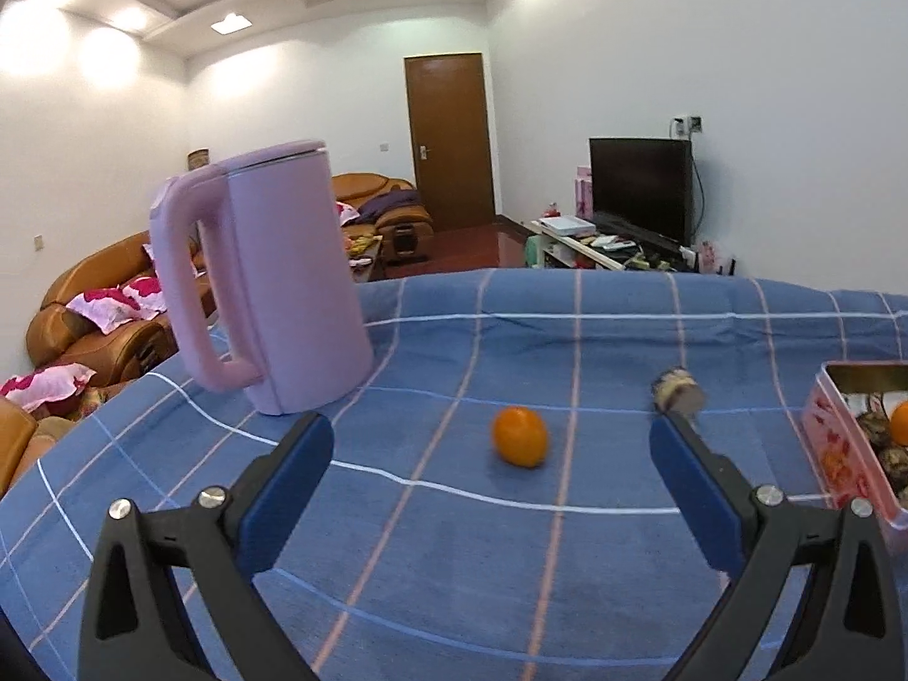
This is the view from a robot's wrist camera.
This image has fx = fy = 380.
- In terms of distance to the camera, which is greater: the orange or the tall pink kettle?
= tall pink kettle
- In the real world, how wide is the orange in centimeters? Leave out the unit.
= 3.6
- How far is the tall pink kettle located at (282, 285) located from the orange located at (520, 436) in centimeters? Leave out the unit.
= 20.1
